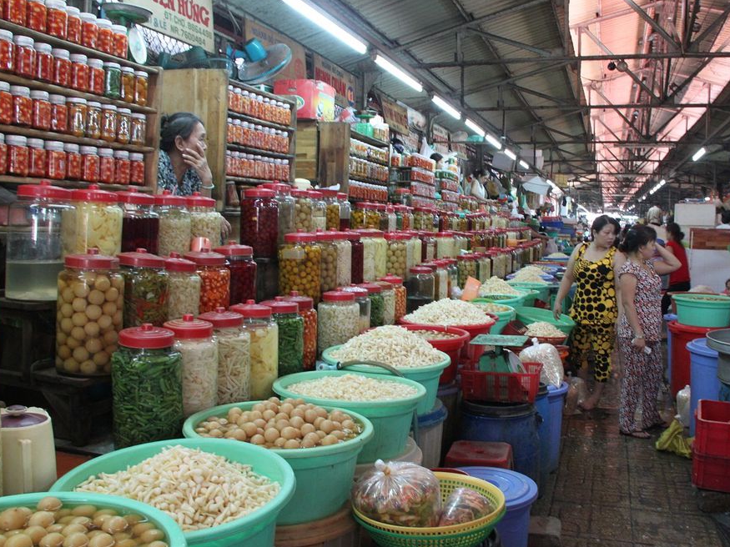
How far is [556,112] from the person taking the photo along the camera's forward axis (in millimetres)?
15010

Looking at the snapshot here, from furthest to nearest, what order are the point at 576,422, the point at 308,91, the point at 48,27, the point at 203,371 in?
the point at 308,91 → the point at 576,422 → the point at 48,27 → the point at 203,371

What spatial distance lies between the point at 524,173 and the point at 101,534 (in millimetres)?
19446

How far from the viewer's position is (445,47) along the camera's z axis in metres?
8.88

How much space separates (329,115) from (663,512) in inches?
187

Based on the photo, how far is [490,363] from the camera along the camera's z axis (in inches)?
128

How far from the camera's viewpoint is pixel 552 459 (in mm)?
3952

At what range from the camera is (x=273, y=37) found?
6.59 metres

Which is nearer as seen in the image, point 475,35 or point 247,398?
point 247,398

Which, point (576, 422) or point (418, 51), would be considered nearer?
point (576, 422)

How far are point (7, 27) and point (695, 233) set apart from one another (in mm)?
8237

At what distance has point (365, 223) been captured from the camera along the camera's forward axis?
4623 millimetres

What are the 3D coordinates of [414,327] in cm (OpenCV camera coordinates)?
(26, 28, 339)

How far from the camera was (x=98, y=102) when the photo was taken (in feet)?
12.4

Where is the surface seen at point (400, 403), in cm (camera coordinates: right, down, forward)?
(11, 41, 206)

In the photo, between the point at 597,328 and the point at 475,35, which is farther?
the point at 475,35

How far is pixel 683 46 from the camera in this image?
26.1 ft

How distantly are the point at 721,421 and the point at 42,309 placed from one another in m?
3.41

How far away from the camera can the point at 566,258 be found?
10565mm

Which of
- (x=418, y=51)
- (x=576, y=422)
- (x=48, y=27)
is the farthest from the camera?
(x=418, y=51)

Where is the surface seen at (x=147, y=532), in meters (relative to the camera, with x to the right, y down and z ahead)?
(-0.37, 0.44, 1.10)

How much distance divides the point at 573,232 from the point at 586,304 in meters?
13.6

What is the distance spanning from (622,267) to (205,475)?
4.01 meters
